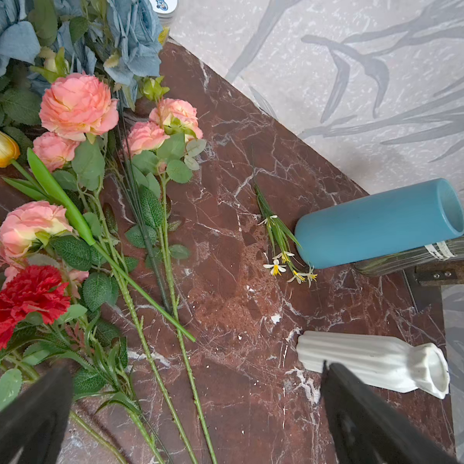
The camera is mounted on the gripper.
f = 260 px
In 'the red bloom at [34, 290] is ___ the camera than the blue vase', which phrase, closer to or farther from, would make the sentence right? Closer to.
If the image is turned a quarter turn clockwise, does the red bloom end up higher or lower than the blue vase? Higher.
Sweeping your gaze from the left side of the picture, which of the blue vase or the red bloom would you notice later? The blue vase.
Suppose you skip the red bloom except when it is farther from the camera than the blue vase. Do you skip the red bloom? Yes.
